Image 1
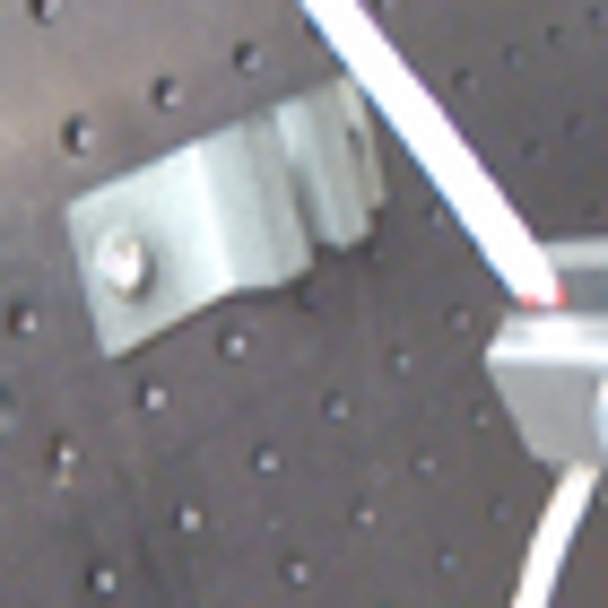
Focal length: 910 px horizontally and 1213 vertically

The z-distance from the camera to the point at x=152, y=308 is 8.2 inches.
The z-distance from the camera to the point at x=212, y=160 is 8.2 inches.
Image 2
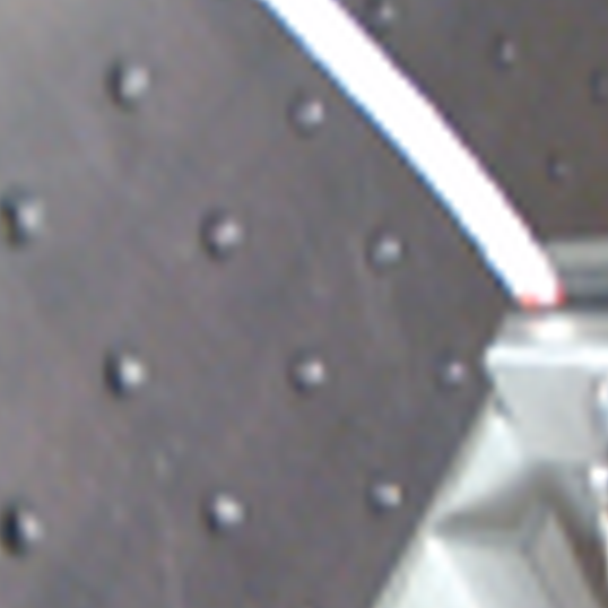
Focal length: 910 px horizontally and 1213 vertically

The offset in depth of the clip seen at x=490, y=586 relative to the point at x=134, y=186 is 0.9 inches.
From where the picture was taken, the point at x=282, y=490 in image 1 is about 9.0 inches away.
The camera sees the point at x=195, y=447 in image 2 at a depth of 5.6 inches.
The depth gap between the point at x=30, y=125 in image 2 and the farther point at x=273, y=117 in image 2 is 1.0 inches.
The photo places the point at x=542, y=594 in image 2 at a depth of 5.9 inches.
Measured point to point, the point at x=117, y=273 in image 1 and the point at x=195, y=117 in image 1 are 1.5 inches apart.
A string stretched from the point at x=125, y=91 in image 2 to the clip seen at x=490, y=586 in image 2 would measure 3.6 inches.
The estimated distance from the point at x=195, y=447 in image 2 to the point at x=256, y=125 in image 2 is 1.6 inches.
